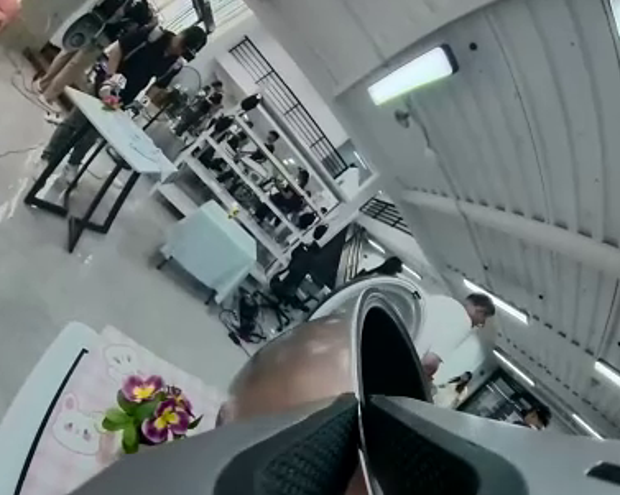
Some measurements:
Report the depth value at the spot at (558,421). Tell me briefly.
Looks like 8.6 ft.
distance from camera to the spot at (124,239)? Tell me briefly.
Its depth is about 6.3 ft.
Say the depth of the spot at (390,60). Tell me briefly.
Depth: 6.5 ft.
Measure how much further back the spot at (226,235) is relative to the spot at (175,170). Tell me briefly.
By about 1.0 ft.
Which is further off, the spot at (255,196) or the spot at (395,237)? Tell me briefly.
It's the spot at (395,237).
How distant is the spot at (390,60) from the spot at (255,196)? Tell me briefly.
Best guess: 7.9 ft.
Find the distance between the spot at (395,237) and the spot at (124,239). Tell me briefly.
Best guess: 13.9 ft.
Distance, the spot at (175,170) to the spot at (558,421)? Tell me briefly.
~22.6 ft
